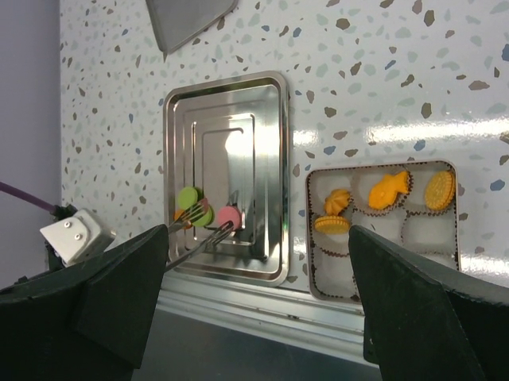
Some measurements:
If a robot mixed up left and right and fetched what it thought was the left one of the orange flower cookie located at x=336, y=202 and the pink cookie located at x=228, y=213 in this image, which would it bring, the orange flower cookie located at x=336, y=202 or the pink cookie located at x=228, y=213?
A. the orange flower cookie
B. the pink cookie
A.
Would sliding the orange flower cookie located at x=336, y=202 leftward in the image start closing the horizontal gap to the orange round sandwich cookie located at x=441, y=188?
A. no
B. yes
A.
If this image had been mistakenly mirrored left-to-right, on which side of the orange fish-shaped cookie located at x=384, y=192 would the pink cookie located at x=228, y=213 appear, right or left?
A. left
B. right
B.
